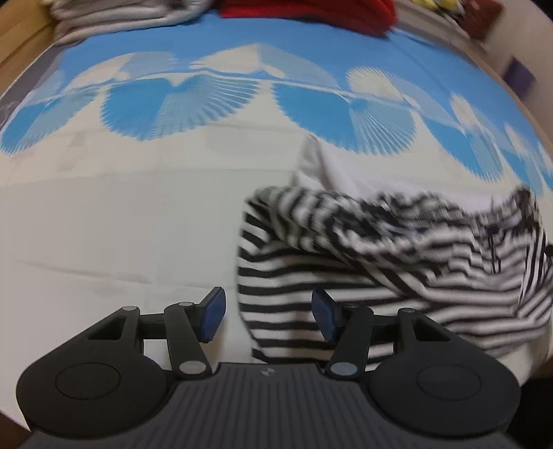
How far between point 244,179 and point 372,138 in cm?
22.1

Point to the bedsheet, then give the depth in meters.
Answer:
[121, 225], 0.247 meters

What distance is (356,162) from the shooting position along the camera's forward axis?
0.332 metres

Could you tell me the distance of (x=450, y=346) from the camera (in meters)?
0.059

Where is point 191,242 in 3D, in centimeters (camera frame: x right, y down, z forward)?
(-8.0, 1.2, 24.9)

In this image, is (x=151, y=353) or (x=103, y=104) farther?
(x=103, y=104)

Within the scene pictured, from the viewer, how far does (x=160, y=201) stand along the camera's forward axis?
26.5cm

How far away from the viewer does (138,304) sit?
0.702 ft

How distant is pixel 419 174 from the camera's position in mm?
342

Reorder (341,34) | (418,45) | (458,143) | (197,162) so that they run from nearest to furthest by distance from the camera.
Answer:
(197,162)
(458,143)
(341,34)
(418,45)

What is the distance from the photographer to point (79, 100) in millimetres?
333

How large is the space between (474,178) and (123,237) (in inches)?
22.37

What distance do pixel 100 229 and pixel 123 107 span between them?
0.728ft

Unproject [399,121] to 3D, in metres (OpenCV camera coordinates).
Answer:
(0.237, -0.204, 0.401)

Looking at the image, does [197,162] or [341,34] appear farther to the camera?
[341,34]

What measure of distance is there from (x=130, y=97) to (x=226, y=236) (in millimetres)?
311

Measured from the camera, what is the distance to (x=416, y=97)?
46.3cm

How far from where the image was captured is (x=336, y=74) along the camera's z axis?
0.445 meters
